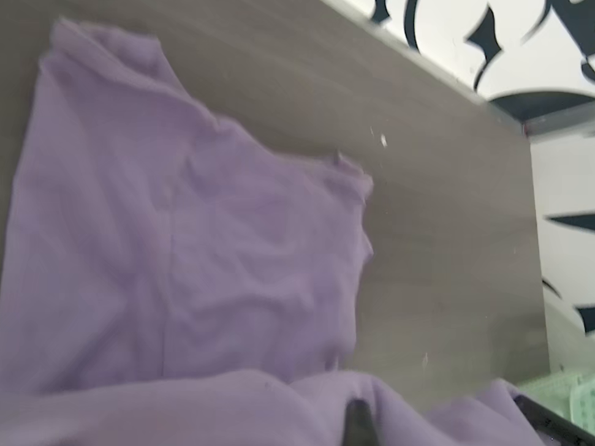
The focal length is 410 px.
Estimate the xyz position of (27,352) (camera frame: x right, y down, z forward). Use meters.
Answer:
(-0.127, 0.056, 0.208)

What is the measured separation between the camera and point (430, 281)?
1.444 ft

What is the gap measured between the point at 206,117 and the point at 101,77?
2.59 inches

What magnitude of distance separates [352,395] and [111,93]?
0.221 m

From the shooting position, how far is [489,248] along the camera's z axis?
1.761 ft

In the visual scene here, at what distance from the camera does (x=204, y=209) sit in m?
0.277

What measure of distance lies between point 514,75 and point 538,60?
4.2 cm

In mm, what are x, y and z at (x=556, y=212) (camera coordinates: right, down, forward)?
(449, -18, 679)

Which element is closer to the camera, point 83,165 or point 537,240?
point 83,165

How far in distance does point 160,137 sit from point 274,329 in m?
0.145

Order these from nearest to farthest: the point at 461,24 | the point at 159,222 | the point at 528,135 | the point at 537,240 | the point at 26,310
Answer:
the point at 26,310, the point at 159,222, the point at 461,24, the point at 537,240, the point at 528,135

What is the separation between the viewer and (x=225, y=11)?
0.306 metres

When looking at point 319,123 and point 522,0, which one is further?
point 522,0

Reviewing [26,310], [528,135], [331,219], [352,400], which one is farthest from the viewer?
[528,135]

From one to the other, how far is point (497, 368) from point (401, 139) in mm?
300

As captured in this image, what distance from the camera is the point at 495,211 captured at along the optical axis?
1.836ft

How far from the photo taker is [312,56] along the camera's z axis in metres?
0.360

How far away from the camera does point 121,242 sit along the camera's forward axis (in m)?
0.241

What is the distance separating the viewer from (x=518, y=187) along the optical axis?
619mm

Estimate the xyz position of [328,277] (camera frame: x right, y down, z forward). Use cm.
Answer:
(2.7, 4.1, 33.8)

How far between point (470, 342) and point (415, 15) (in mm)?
362

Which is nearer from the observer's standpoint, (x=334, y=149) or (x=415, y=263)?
(x=334, y=149)

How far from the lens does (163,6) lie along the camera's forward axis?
0.275 metres
